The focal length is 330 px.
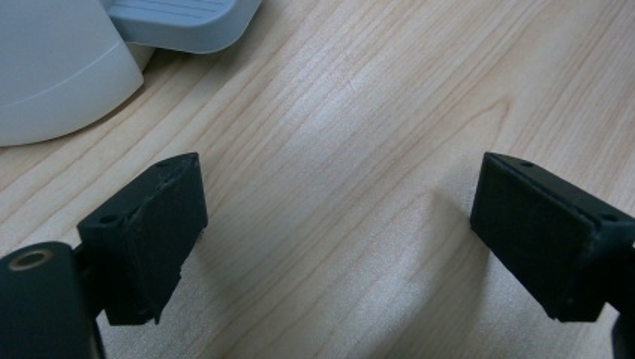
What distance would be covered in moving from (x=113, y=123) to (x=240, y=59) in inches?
2.05

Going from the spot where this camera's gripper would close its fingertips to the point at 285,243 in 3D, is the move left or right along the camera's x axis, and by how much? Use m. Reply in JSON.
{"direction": "left", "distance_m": 0.020}

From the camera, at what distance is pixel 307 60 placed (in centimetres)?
12.8

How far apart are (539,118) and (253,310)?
0.118 m

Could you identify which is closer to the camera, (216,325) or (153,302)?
(153,302)

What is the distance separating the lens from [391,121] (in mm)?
117

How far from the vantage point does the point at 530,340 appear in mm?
88

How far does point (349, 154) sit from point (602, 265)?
0.071 meters

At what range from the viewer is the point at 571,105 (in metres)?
0.121

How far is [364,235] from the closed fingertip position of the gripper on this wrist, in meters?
0.020

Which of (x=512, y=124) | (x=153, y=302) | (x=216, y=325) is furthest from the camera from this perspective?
(x=512, y=124)

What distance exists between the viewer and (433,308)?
9.1 centimetres

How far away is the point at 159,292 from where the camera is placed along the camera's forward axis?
0.069 m

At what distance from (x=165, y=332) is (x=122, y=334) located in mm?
11

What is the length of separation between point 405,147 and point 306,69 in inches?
1.92

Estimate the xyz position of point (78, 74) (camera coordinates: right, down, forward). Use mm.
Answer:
(-71, -32, 96)

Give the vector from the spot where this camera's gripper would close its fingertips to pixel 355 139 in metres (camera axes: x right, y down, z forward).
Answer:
(0.003, -0.016, 0.002)

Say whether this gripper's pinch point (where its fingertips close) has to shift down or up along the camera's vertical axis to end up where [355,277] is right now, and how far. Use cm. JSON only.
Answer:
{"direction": "down", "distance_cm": 2.7}

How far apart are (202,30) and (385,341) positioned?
0.335 feet

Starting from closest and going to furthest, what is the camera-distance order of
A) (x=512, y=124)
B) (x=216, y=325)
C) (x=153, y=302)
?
1. (x=153, y=302)
2. (x=216, y=325)
3. (x=512, y=124)

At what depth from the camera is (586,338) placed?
0.087m

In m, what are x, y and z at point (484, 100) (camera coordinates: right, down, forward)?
(0.062, -0.030, 0.121)

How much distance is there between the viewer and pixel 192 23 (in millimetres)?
93

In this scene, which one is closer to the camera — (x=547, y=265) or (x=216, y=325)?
(x=547, y=265)

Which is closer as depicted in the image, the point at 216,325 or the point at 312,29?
the point at 216,325

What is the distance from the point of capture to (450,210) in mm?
103

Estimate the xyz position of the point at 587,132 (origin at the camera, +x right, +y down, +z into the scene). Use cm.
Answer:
(9.7, -1.7, 11.6)
